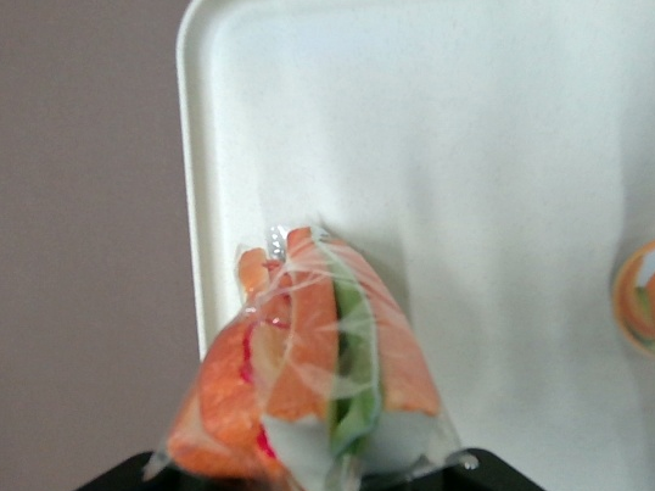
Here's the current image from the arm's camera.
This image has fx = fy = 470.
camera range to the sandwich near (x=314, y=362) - 9.9 cm.
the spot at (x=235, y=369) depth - 10.3 cm.
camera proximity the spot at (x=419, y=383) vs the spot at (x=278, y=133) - The spot at (x=419, y=383).
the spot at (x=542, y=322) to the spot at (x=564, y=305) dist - 1.1 cm.
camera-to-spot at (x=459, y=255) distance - 19.4 cm.
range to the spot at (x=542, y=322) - 18.9 cm.
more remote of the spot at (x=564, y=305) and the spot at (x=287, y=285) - The spot at (x=564, y=305).
